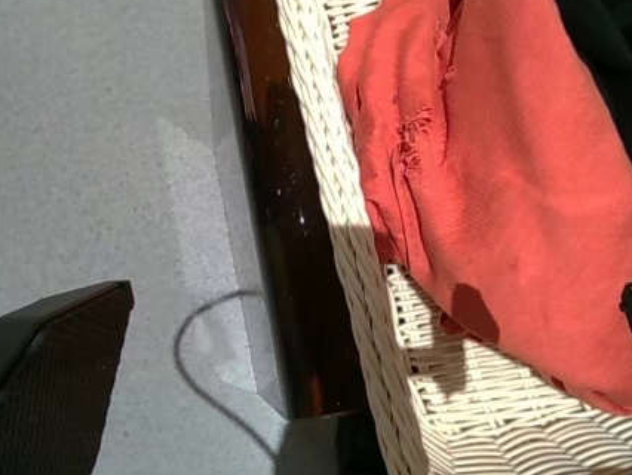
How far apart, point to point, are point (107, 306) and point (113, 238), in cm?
The distance is about 60 centimeters.
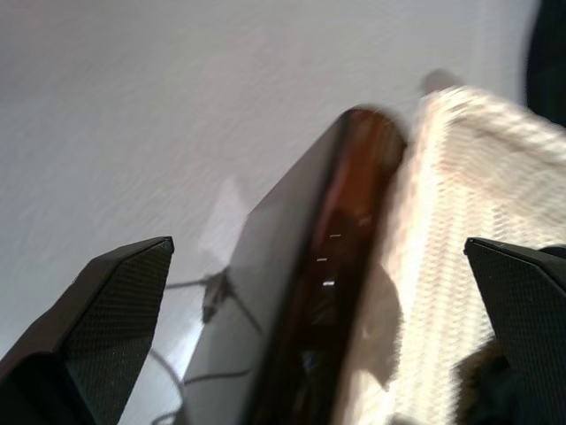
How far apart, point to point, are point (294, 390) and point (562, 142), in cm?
The distance is about 23 centimeters.
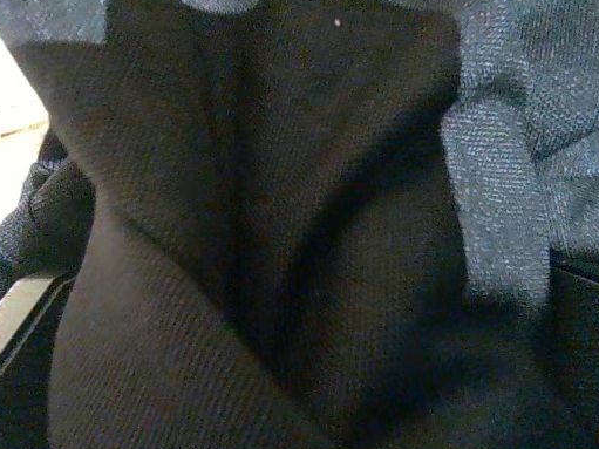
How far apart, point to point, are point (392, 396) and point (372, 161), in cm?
The distance is about 4 centimeters.
